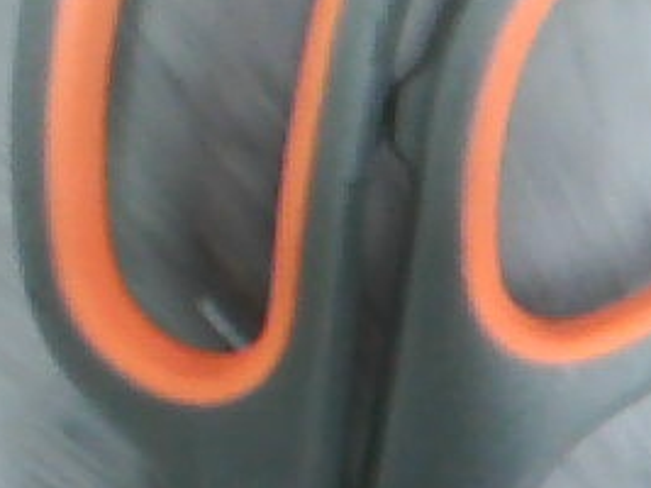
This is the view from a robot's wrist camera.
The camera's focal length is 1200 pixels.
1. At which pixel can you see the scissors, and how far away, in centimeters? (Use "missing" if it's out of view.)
(386, 279), 11.9 cm
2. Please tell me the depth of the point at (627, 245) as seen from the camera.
13.3 cm
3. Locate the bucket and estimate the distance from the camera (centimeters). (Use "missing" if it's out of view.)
missing
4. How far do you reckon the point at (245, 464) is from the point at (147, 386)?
1.1 cm
